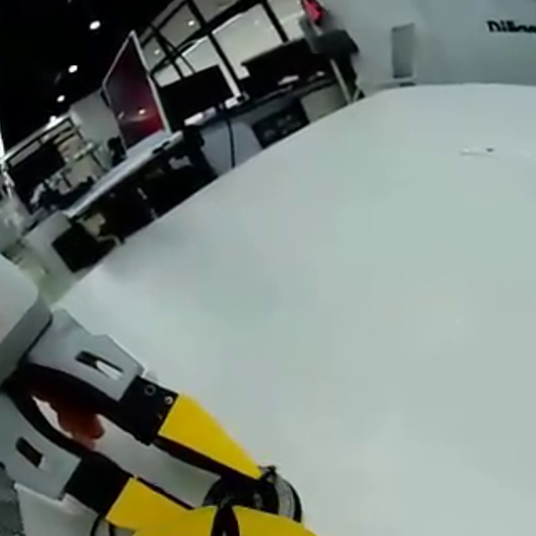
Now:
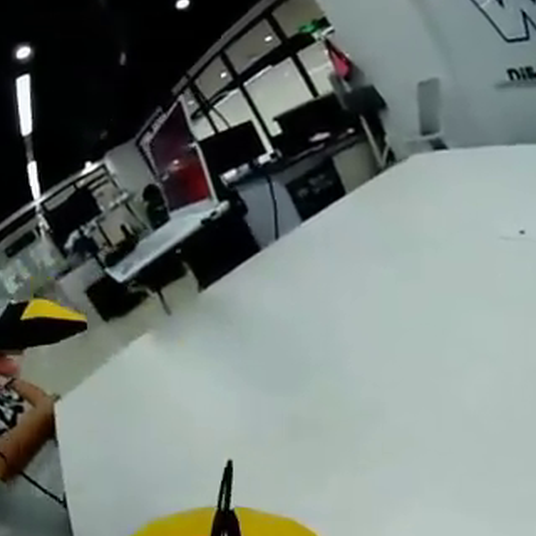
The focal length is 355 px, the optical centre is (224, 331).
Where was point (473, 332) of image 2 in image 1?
[443, 238]
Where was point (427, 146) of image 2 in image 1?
[398, 85]
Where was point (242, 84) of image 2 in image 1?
[210, 32]
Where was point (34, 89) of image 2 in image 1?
out of view
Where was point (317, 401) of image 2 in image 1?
[270, 310]
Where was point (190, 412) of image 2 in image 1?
[138, 335]
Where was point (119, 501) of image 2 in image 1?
hidden
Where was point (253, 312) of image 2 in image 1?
[208, 234]
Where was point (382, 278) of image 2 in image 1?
[344, 193]
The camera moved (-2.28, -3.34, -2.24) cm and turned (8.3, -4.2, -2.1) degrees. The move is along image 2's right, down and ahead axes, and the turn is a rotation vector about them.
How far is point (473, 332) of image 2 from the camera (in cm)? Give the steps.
Same point in image 1: (443, 238)
Lens distortion: too large to triangulate
Depth by eye ≈ 24.6 cm
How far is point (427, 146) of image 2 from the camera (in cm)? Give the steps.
Same point in image 1: (398, 85)
Lens distortion: too large to triangulate
Depth by eye ≈ 153.8 cm
